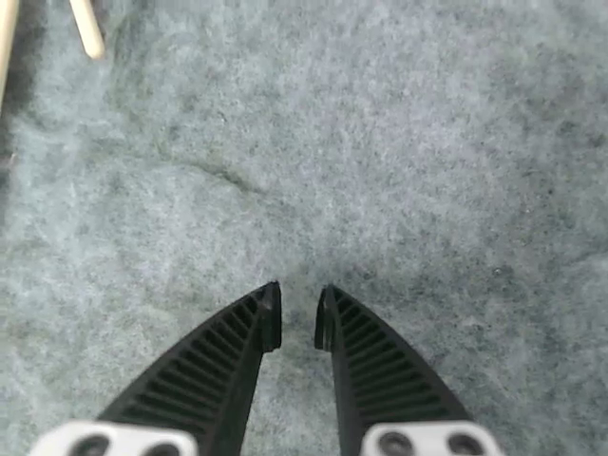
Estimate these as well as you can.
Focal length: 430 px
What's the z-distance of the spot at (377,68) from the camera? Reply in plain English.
The spot at (377,68) sits 0.139m from the camera.
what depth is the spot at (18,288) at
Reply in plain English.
The depth of the spot at (18,288) is 0.139m.
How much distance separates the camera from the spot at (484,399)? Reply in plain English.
Relative to the camera, the spot at (484,399) sits at a depth of 0.130m.
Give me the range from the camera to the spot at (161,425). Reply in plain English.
From the look of it, the spot at (161,425) is 0.076m from the camera.
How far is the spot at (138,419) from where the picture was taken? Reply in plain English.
Seen from the camera, the spot at (138,419) lies at a depth of 0.076m.
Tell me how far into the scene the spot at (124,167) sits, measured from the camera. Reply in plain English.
Seen from the camera, the spot at (124,167) lies at a depth of 0.140m.
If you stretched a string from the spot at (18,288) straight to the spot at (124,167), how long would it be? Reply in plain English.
The vector from the spot at (18,288) to the spot at (124,167) has a length of 0.052m.
